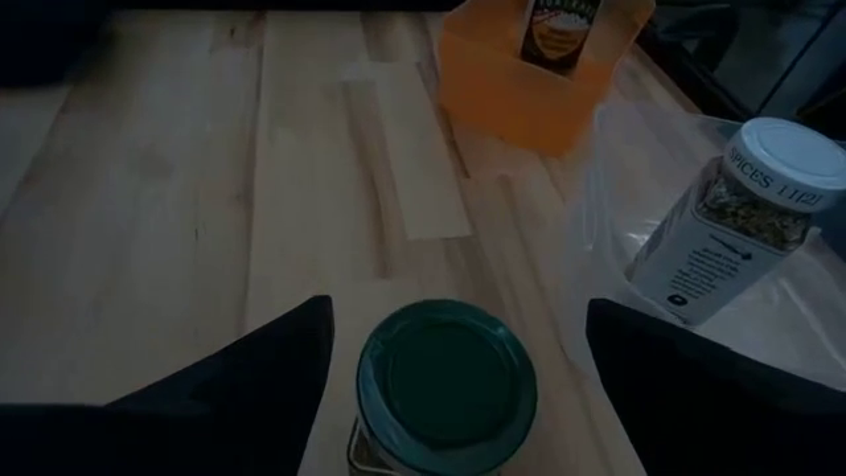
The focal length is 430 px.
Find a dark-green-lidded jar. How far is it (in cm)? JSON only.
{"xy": [447, 384], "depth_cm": 10.4}
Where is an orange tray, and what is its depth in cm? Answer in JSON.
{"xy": [509, 91], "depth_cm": 30.9}
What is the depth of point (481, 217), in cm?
28.5
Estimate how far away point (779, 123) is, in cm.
18.4
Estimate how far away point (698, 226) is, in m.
0.196
